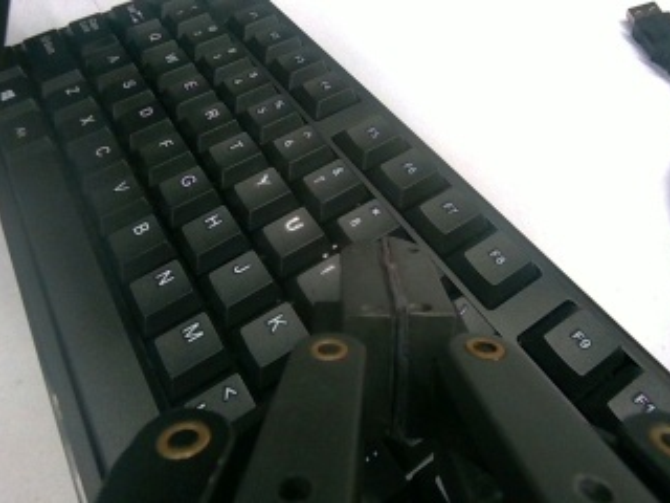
Question: Of the spot at pixel (258, 283) and the USB plug located at (660, 32), which lies nearer to the camera?
Answer: the spot at pixel (258, 283)

Question: between the keys located at (189, 185) and the spot at pixel (541, 323) which is further from camera
Answer: the keys located at (189, 185)

Question: Please tell me whether the spot at pixel (553, 390) or the spot at pixel (126, 156) is farther from the camera.
Answer: the spot at pixel (126, 156)

Question: distance from camera to the spot at pixel (51, 68)?
Answer: 17.5 cm

Question: How far off is the spot at pixel (459, 145) from whoever took this picture?
Answer: 17.4 cm

Question: Please tell me the depth of the spot at pixel (101, 380) as seen from the camera.
Answer: 11.0 cm

